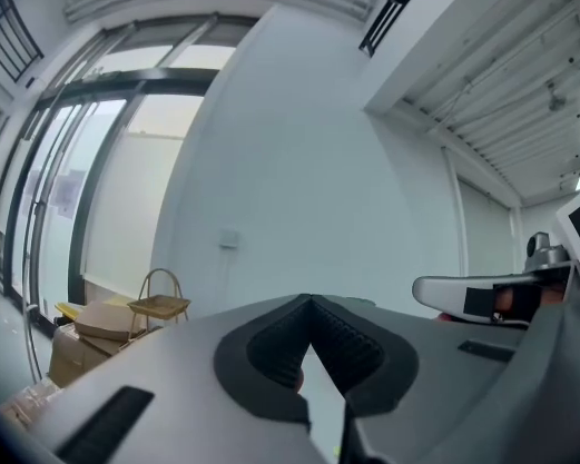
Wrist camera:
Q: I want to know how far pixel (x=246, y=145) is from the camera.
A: 880 millimetres.
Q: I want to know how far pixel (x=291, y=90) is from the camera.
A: 980 millimetres.
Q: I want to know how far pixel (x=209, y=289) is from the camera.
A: 772 millimetres.
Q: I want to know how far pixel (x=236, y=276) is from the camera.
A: 804 millimetres.
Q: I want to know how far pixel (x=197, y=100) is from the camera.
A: 1187 millimetres.
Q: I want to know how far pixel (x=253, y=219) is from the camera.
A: 849 millimetres.
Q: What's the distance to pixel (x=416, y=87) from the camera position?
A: 950 millimetres.
